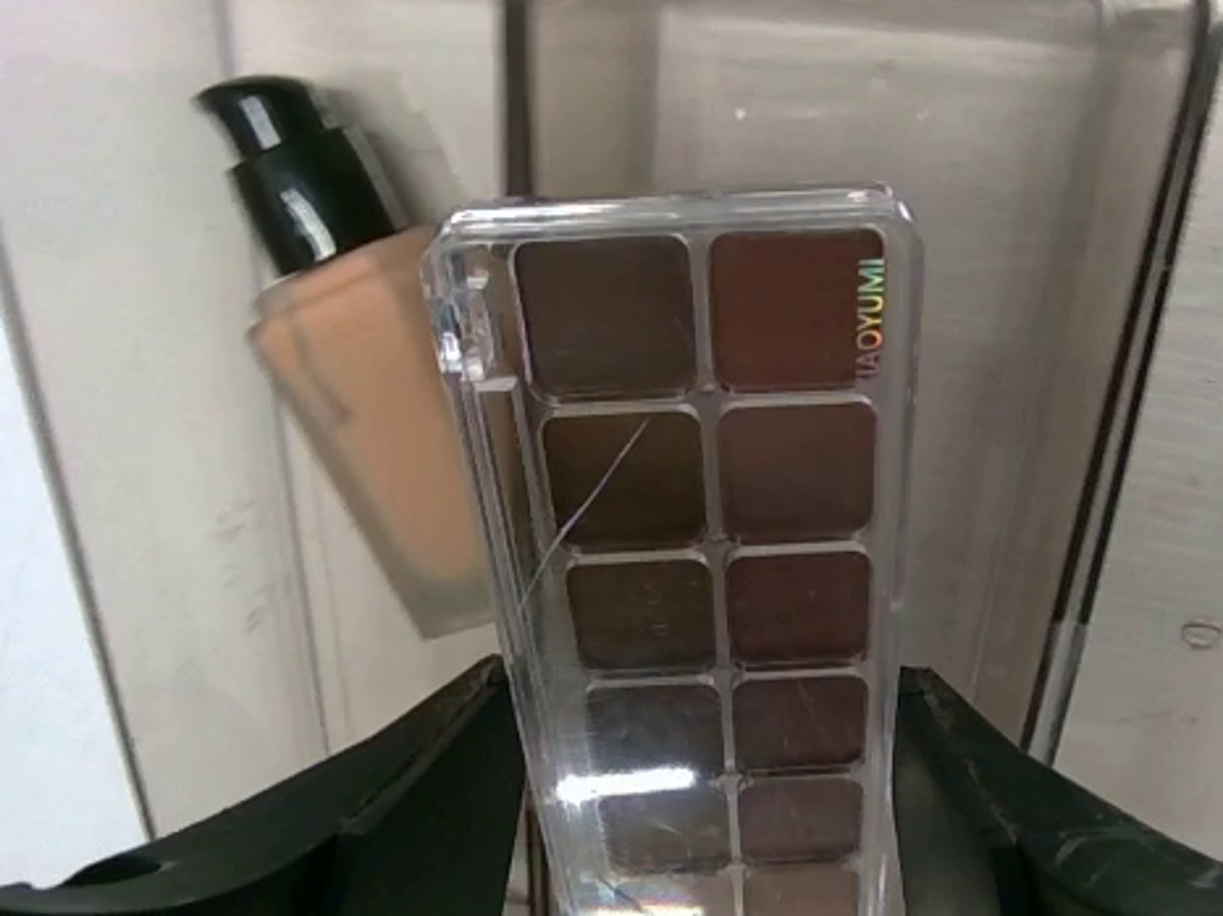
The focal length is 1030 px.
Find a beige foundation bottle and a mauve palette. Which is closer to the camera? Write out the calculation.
Beige foundation bottle: pixel (360, 429), depth ≈ 17.9 cm
Mauve palette: pixel (702, 599), depth ≈ 13.1 cm
Comparison: 13.1 < 17.9
Answer: mauve palette
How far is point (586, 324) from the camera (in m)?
0.110
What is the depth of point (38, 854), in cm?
29.9
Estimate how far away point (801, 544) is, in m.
0.127
